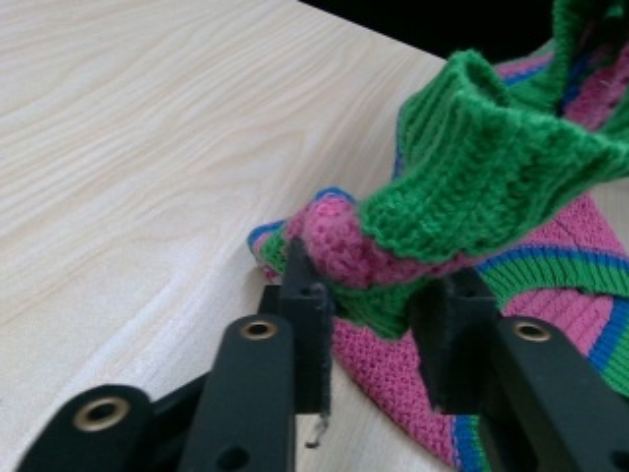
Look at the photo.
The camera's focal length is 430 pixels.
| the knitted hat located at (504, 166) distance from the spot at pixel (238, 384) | 1.9 in |
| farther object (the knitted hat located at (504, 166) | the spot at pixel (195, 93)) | the spot at pixel (195, 93) |
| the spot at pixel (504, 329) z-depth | 2.8 in |
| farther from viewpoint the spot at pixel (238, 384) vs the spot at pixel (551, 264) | the spot at pixel (551, 264) |
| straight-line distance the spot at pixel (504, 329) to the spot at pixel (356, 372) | 3.4 in |
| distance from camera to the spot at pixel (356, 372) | 5.8 in |
